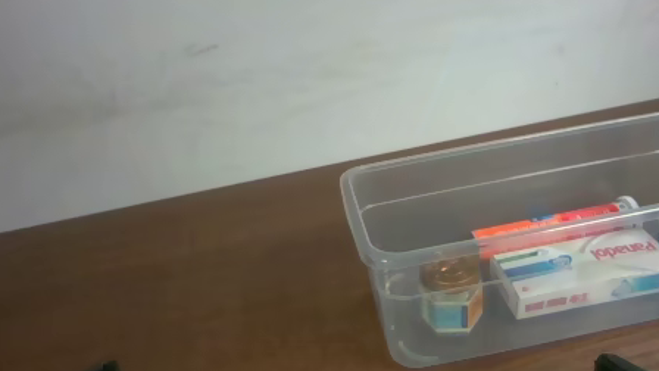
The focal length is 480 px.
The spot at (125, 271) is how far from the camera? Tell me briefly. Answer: Close to 19 inches.
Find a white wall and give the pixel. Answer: (258, 50)
